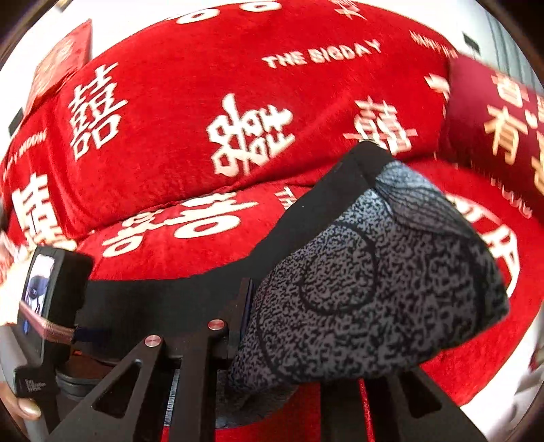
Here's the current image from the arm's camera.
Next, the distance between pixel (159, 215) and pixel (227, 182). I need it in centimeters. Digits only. 17.4
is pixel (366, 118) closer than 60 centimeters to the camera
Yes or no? Yes
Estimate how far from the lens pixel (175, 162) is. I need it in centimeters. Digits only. 40.7
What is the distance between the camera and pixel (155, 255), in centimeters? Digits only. 30.7
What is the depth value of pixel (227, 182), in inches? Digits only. 18.0
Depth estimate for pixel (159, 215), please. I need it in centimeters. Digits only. 43.7
